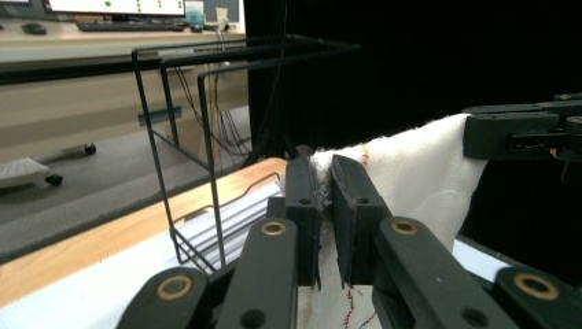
Operator: Pixel x=375, y=118 is how far from the camera? (Unit: m) Roughly is fine.
Robot: The camera is 1.4 m from pixel x=375, y=118.
Operator: Which one is farther, camera-wise: pixel x=121, y=267 or pixel x=309, y=88?
Robot: Probably pixel x=309, y=88.
Operator: Say the depth of pixel x=271, y=89. (Unit: m) Roughly is fine.
Robot: About 1.5 m from the camera.
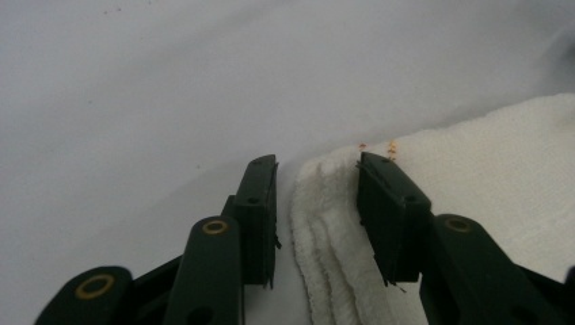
Operator: Pixel x=179, y=164 is how far from the camera? (Unit: m) Roughly is fine.
Robot: The camera is 0.1 m from pixel x=179, y=164.
Operator: Which one is farther, camera-wise: pixel x=130, y=195 or pixel x=193, y=85?
Robot: Probably pixel x=193, y=85.
Operator: Say the depth of pixel x=69, y=115. (Unit: m) Roughly is fine.
Robot: About 0.1 m from the camera.
